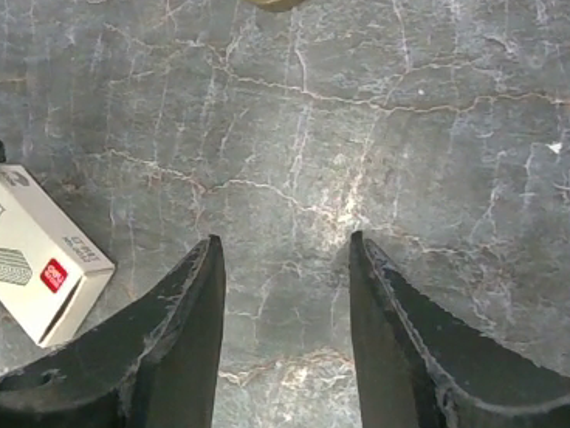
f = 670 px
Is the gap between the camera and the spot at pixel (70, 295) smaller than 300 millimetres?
Yes
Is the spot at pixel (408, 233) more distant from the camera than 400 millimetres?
No
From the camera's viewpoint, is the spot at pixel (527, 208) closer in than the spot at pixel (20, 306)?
Yes
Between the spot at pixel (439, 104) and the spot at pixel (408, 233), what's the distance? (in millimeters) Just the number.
35
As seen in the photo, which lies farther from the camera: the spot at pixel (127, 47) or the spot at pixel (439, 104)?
spot at pixel (127, 47)
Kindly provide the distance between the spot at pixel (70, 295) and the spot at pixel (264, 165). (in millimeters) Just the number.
71
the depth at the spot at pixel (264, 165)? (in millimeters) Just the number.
195
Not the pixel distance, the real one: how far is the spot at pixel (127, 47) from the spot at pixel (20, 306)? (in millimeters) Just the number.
89
